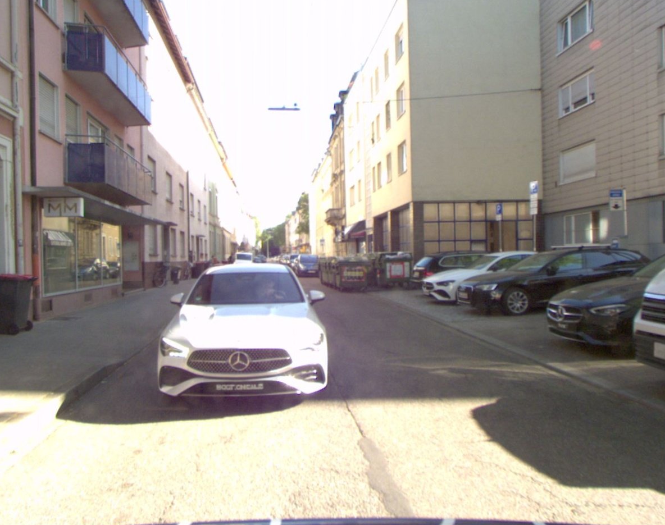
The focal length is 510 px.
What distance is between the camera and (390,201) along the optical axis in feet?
91.9

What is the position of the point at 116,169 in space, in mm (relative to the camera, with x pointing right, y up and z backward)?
(-5712, 2440, -12838)

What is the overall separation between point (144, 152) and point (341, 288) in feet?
30.9

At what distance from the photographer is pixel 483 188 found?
23994mm

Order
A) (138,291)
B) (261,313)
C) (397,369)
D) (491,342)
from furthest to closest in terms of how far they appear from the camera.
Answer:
(138,291), (491,342), (397,369), (261,313)

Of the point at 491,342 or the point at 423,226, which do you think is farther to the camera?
the point at 423,226

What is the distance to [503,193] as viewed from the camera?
2412cm

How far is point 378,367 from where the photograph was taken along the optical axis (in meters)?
7.52

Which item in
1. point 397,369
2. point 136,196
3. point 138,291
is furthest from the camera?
point 138,291

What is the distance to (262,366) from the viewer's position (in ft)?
16.3

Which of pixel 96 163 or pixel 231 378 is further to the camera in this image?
pixel 96 163

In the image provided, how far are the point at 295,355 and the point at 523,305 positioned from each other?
8350 millimetres

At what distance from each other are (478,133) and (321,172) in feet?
132

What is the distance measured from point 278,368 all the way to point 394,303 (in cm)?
1189

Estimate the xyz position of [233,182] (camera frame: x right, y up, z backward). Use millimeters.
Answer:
(-13805, 10827, -68278)

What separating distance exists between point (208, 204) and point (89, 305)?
28.3m

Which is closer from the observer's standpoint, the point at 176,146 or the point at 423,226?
the point at 423,226

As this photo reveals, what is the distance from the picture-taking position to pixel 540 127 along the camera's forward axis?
79.6 ft

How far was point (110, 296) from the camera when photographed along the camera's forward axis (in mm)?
15194

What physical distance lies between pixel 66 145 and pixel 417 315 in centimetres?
994

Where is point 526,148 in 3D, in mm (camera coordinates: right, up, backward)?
(8566, 5138, -24237)

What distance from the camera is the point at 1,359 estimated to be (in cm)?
723

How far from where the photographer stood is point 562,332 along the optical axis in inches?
305
